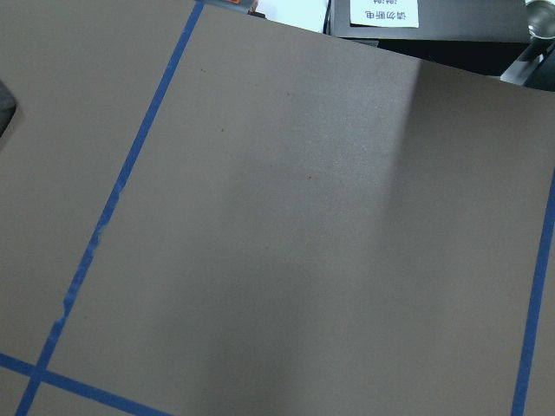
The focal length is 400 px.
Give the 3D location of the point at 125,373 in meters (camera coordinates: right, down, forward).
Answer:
(-0.134, 0.146, 0.349)

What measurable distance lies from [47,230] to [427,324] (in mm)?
363

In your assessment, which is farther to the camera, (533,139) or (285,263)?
(533,139)

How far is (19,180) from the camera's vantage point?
39.5 cm

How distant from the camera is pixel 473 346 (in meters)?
0.35

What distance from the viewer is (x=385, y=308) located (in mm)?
361

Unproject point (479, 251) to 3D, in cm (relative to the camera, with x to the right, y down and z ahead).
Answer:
(18.6, 4.2, 37.2)

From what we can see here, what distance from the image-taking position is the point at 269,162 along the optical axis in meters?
0.40

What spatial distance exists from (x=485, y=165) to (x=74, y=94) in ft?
1.39

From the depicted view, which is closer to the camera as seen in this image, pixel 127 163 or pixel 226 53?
pixel 127 163

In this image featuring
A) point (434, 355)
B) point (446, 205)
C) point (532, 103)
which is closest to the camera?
point (434, 355)

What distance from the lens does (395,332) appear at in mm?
355

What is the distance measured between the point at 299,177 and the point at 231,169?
6.8 cm

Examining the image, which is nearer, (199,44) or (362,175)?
(362,175)

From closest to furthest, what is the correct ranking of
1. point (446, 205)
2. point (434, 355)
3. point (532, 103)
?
point (434, 355)
point (446, 205)
point (532, 103)

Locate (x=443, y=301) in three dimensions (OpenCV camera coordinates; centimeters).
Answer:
(14.9, 8.5, 36.2)

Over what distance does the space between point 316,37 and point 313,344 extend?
313mm

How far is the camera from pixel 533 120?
0.40 metres

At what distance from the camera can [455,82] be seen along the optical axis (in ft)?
1.36

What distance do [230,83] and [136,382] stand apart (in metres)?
0.30

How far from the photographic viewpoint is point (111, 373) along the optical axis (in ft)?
1.15

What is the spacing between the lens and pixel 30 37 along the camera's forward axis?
0.44 metres

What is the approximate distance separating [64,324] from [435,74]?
0.44 m
